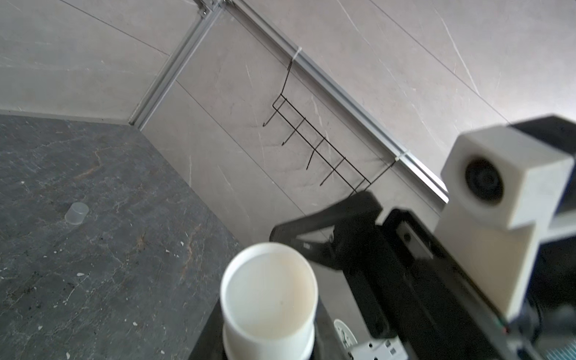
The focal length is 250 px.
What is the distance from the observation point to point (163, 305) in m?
0.41

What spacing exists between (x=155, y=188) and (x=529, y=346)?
0.65 metres

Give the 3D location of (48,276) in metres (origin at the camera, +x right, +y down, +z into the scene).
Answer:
(-0.324, 0.122, 0.314)

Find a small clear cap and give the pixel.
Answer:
[76,213]

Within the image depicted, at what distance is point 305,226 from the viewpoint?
163 millimetres

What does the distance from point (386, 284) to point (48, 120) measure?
2.259 ft

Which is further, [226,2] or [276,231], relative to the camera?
[226,2]

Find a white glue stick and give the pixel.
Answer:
(269,295)

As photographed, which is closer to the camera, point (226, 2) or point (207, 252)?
point (207, 252)

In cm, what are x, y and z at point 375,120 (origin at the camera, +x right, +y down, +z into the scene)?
(22.4, -14.7, 65.3)

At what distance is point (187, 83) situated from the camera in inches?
29.46

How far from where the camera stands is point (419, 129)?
0.66 meters

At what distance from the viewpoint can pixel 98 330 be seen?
12.57 inches

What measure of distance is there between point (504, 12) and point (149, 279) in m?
0.93

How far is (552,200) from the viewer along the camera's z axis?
0.10 meters

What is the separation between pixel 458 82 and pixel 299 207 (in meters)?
0.50

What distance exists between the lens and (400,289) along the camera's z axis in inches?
6.44

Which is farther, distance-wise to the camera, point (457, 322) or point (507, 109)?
point (507, 109)

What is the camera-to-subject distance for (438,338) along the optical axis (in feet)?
0.45
